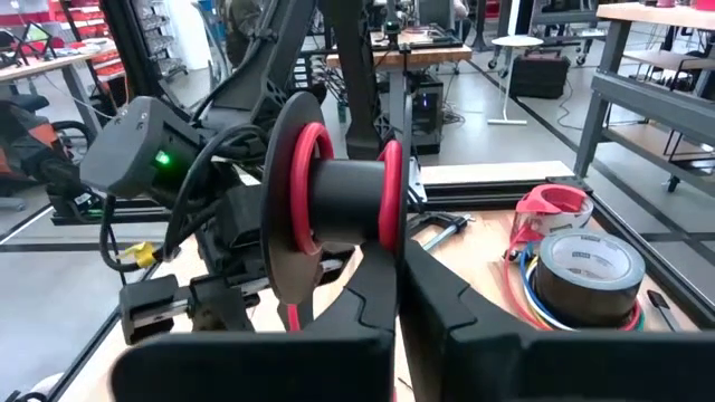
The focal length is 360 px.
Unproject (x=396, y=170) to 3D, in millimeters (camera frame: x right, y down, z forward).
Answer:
(12, -8, 105)

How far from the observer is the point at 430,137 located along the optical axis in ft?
8.842

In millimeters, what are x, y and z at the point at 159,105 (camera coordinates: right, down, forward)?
(-145, -68, 267)

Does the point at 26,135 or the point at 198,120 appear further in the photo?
the point at 26,135

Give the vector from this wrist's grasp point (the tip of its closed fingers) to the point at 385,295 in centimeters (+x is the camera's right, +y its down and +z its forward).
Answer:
(-0.5, 0.0, -3.9)

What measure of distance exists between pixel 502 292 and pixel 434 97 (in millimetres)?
2245

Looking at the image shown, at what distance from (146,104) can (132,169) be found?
51mm

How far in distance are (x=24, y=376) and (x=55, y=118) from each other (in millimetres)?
2553

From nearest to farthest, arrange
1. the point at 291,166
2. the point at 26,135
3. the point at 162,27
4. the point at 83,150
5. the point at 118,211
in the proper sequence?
the point at 291,166 < the point at 26,135 < the point at 118,211 < the point at 83,150 < the point at 162,27

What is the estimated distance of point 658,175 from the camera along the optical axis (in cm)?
227.1

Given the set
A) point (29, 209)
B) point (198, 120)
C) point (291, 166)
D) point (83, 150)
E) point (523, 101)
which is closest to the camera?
point (291, 166)

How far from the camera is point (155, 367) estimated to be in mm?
35

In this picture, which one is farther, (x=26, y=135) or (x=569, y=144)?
(x=569, y=144)

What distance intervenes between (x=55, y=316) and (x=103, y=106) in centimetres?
244.4

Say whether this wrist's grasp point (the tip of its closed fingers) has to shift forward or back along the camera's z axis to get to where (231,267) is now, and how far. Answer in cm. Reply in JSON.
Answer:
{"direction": "forward", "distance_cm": 15.8}

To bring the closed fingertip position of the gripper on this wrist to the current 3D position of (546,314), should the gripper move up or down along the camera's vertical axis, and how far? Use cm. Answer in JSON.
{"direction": "down", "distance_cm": 12.1}

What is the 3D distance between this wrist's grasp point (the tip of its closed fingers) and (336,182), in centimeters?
2.8

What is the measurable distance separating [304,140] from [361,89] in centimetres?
44.7

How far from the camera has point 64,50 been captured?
9.770 feet

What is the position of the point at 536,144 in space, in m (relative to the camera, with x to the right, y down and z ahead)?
(1.392, -0.409, 2.772)

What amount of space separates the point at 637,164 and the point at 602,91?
3.384 ft

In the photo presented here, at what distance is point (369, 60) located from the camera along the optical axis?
0.509 metres

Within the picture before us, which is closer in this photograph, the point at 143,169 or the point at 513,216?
the point at 143,169

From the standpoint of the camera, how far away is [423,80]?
2497 millimetres

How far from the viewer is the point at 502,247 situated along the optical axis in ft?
1.841

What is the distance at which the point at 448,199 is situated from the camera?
66.0cm

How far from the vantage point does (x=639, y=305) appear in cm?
42.3
